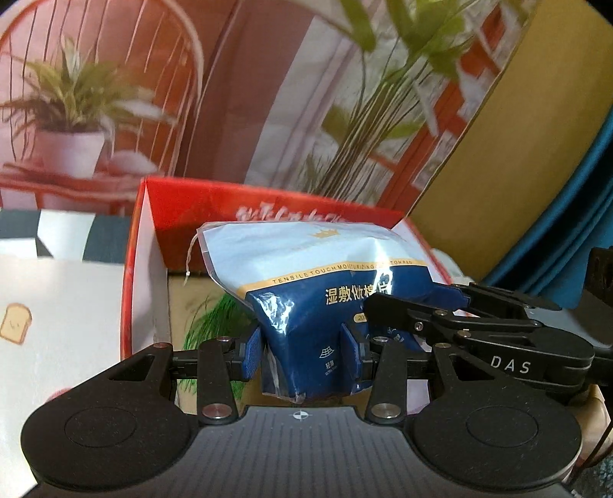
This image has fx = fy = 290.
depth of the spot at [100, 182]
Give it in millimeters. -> 382 millimeters
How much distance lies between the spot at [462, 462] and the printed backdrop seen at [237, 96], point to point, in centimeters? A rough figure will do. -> 44 centimeters
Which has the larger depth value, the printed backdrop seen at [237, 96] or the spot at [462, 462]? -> the printed backdrop seen at [237, 96]
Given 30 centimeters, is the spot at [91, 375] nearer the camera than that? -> yes
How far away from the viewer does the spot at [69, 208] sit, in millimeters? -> 386 millimeters
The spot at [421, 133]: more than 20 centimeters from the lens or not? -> yes
